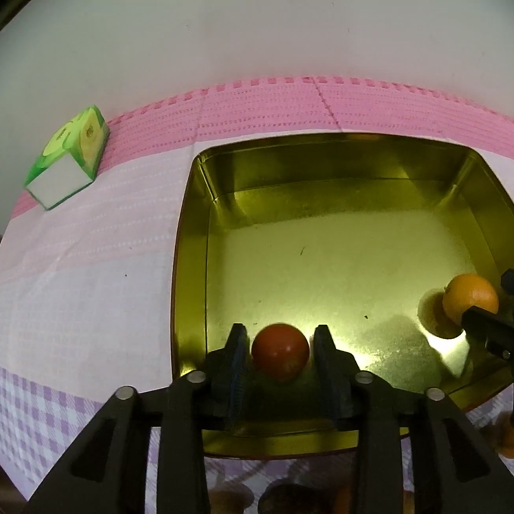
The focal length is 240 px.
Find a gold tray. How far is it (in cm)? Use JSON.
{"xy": [348, 233], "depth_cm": 16.8}
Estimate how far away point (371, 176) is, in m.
0.185
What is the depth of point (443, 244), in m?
0.160
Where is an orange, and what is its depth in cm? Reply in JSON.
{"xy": [469, 290], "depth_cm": 11.3}
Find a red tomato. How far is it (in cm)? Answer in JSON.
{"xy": [280, 350], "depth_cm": 11.5}
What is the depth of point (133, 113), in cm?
28.5
